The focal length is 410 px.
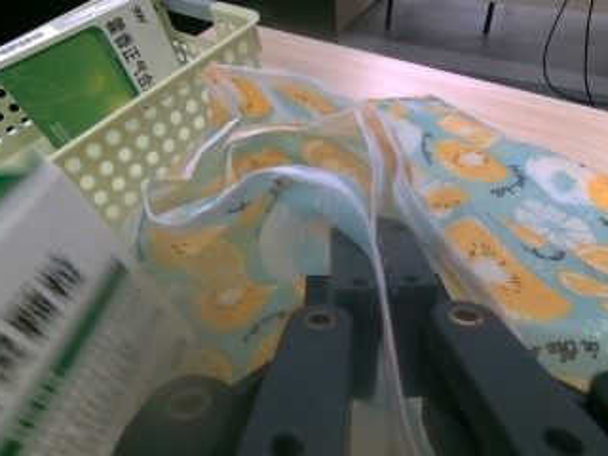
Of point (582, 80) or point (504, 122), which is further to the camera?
point (582, 80)

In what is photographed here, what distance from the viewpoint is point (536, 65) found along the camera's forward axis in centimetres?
135.2

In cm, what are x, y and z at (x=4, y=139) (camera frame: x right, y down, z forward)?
(-27.9, -8.3, 40.1)

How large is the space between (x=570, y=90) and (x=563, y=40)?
293 mm

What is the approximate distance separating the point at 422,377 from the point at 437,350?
0.47 inches

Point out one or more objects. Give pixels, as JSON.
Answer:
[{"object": "bag", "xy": [278, 181]}]

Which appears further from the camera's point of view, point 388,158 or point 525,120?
point 525,120

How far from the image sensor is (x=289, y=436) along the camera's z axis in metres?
0.05

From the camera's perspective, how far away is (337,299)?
81mm

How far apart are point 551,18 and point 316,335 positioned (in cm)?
189.5

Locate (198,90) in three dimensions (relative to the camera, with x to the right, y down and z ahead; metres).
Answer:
(-0.076, -0.100, 0.305)

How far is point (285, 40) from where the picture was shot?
497mm

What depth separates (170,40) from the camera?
40.5cm

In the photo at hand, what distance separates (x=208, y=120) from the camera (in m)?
0.32

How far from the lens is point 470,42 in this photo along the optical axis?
1.52 m

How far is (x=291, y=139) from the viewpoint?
17.2 centimetres

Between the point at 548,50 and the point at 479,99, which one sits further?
the point at 548,50
